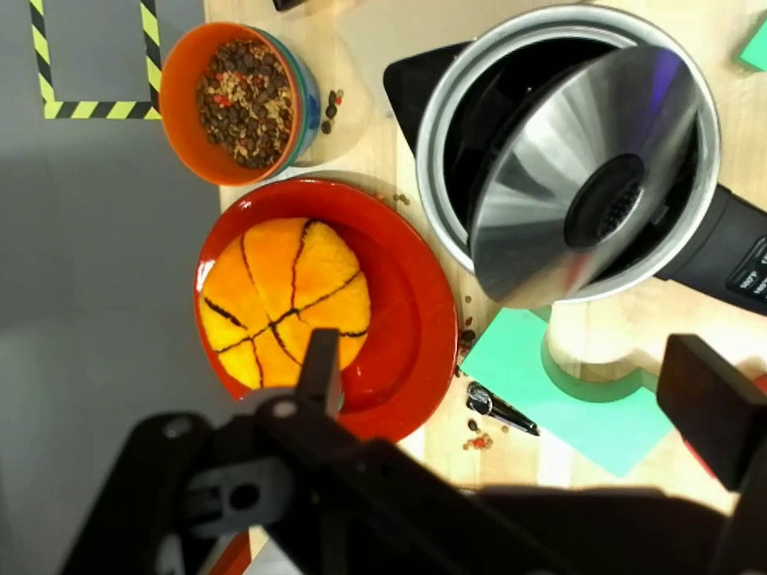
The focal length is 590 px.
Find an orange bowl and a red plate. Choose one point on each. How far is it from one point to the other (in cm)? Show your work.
Orange bowl: at (185, 104), depth ~ 47.6 cm
Red plate: at (409, 320), depth ~ 50.6 cm
Difference across the image ~ 25.4 cm
Depth difference = 50.6 - 47.6 = 3.0 cm
Distance = sqrt(difference across the image**2 + depth difference**2) = sqrt(25.4**2 + 3.0**2) = 25.6 cm
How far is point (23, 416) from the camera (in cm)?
219.4
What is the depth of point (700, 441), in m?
0.140
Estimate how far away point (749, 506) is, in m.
0.083
